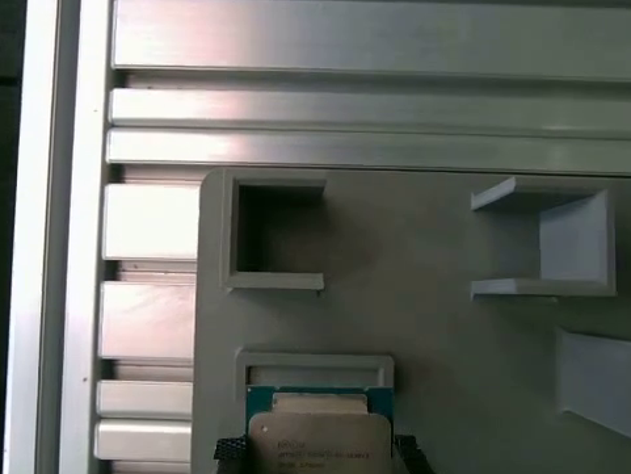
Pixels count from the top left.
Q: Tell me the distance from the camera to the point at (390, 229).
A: 20.8 cm.
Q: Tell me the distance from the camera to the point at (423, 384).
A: 20.3 cm.
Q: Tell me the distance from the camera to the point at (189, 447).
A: 20.1 cm.
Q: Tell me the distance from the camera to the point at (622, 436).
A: 20.6 cm.
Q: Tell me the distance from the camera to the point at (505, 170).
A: 21.9 cm.
